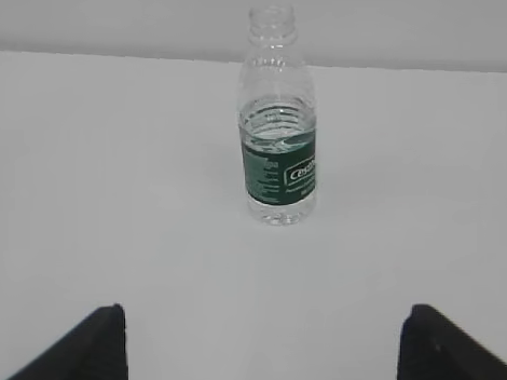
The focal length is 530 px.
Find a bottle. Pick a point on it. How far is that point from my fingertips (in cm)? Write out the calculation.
Where the fingertips would meet: at (260, 323), depth ~ 12.1 cm
Bottle: at (276, 102), depth ~ 36.7 cm
Forward = object depth - fingertip depth = 36.7 - 12.1 = 24.6 cm
Right of the fingertips ~ 0.9 cm
Down from the fingertips ~ -10.2 cm
Total distance = sqrt(forward**2 + right**2 + down**2) = sqrt(24.6**2 + 0.9**2 + (-10.2)**2) = 26.6 cm
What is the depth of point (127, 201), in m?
0.471
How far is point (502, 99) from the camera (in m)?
0.555
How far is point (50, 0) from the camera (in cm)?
63.8
